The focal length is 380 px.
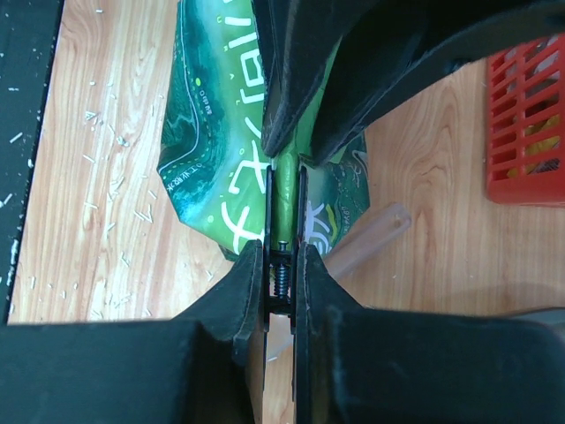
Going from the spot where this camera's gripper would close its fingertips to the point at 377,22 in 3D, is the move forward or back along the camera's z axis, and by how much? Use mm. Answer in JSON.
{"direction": "back", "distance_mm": 20}

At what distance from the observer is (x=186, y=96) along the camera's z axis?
23.1 centimetres

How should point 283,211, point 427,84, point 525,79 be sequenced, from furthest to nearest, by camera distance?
1. point 525,79
2. point 283,211
3. point 427,84

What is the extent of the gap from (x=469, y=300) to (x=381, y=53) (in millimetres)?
290

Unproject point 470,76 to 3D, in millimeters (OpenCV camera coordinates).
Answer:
(181, -131, 364)

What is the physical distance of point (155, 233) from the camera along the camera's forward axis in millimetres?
338

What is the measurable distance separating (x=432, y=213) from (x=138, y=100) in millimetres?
292

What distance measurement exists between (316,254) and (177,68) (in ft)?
0.532

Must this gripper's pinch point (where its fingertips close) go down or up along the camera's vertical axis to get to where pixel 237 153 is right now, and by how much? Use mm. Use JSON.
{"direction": "up", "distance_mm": 49}

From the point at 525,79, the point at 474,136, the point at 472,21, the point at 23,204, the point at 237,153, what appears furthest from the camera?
the point at 474,136

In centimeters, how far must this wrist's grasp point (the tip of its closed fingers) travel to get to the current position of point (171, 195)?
9.6

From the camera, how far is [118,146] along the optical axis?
34.3 cm

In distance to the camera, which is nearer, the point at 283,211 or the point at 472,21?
the point at 472,21

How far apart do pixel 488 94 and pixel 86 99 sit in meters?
0.372

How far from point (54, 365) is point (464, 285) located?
0.370m

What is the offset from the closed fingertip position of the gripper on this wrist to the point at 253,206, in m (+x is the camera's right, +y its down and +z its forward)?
(-0.007, -0.020, 0.042)

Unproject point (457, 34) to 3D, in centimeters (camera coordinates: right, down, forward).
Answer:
(4.6, -4.7, 9.9)

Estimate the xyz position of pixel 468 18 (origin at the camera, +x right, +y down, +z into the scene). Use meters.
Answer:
(0.047, -0.049, 0.095)

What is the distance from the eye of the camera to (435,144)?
1.170 feet

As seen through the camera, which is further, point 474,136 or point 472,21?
point 474,136

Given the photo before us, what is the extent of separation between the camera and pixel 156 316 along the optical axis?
0.332 m

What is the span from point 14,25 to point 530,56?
44.7 centimetres

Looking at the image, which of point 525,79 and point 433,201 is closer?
point 525,79

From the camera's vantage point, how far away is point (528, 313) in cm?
29.0

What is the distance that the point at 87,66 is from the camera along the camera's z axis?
1.141ft

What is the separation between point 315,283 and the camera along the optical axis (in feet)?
0.329

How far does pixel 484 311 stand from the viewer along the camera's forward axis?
1.133 feet
